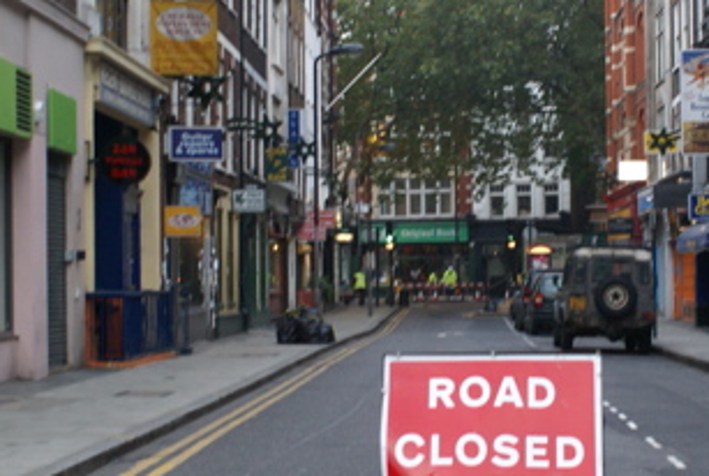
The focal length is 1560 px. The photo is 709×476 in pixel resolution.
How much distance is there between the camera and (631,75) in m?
57.9

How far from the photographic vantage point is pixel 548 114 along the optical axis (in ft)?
225

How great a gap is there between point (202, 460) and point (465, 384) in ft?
16.8

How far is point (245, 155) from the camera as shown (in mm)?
45288

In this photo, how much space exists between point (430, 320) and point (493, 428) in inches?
1802

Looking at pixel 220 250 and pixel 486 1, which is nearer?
pixel 220 250

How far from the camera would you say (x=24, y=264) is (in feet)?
73.5

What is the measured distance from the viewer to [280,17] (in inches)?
2156

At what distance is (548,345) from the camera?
34119 millimetres

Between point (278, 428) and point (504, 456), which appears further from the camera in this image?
point (278, 428)

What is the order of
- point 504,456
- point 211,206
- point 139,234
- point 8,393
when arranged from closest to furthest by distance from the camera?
point 504,456
point 8,393
point 139,234
point 211,206

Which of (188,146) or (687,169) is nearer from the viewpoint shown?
(188,146)

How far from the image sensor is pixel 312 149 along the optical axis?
49.6 metres

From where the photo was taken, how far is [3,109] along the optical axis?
834 inches

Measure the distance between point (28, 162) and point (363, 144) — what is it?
51947 millimetres

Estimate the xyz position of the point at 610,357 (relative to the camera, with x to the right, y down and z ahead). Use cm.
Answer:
(507, 235, 3050)

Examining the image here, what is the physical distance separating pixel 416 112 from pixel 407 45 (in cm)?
290

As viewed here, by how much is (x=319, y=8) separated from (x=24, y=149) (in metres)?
50.7

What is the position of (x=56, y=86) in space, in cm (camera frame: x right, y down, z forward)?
(-447, -226, 2414)

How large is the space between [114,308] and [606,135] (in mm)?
44310

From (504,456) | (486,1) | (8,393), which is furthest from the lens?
(486,1)

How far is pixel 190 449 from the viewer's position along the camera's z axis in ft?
46.8

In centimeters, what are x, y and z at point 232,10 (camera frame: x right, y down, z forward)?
(-327, -611, 4294)
